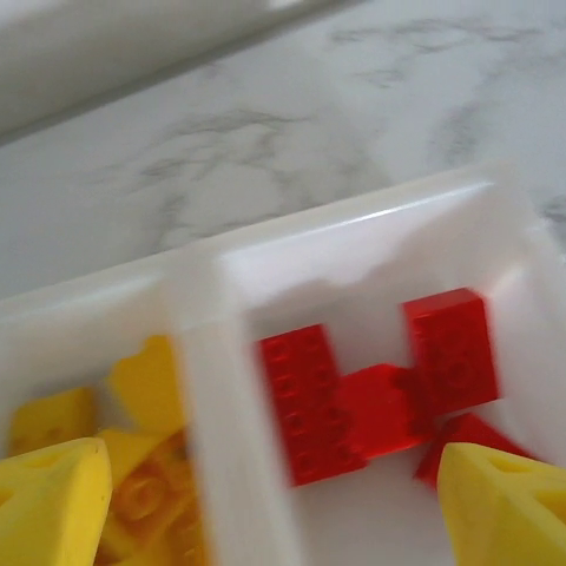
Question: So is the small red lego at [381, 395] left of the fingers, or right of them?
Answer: Right.

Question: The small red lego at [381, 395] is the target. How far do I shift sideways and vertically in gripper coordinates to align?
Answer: 39 millimeters to the right, then 38 millimeters down.

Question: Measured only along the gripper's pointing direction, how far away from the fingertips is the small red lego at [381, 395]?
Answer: 71 millimeters.

